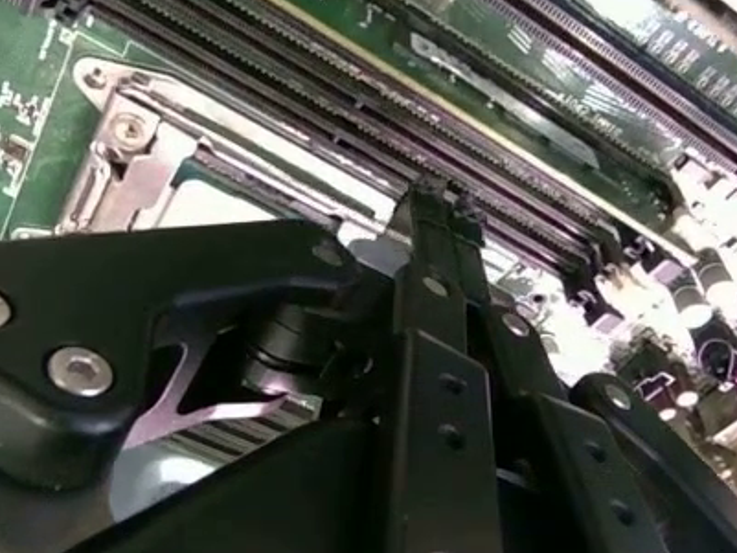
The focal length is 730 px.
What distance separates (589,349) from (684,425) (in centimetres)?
3.9

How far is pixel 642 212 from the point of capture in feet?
0.499

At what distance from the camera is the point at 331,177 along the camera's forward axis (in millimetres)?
178

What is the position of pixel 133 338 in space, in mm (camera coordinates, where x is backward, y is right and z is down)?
(-79, -25, 7)

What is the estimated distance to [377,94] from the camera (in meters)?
0.164

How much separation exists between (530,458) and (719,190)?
0.112 metres

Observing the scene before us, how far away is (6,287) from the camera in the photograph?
77mm

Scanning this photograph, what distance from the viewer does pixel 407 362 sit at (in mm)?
91

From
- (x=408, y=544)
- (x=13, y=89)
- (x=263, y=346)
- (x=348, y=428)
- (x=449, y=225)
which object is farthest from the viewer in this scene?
(x=13, y=89)

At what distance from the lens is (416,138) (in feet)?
0.554

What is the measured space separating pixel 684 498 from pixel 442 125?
0.101 m

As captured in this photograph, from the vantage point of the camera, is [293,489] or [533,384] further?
[533,384]

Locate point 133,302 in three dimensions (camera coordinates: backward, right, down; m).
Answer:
(-0.084, -0.027, 0.003)

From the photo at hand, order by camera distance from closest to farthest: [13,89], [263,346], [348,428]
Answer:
[348,428]
[263,346]
[13,89]

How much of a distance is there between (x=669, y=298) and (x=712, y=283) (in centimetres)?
1.4

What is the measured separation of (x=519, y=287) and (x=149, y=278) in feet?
0.424

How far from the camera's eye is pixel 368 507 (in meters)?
0.074

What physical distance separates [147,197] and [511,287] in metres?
0.098

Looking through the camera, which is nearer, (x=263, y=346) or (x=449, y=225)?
(x=263, y=346)

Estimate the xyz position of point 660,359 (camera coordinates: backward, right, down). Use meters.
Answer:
(-0.205, 0.083, 0.023)

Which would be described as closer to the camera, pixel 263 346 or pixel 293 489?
pixel 293 489

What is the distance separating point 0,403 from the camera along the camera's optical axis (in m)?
0.067

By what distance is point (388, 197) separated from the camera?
7.16 inches
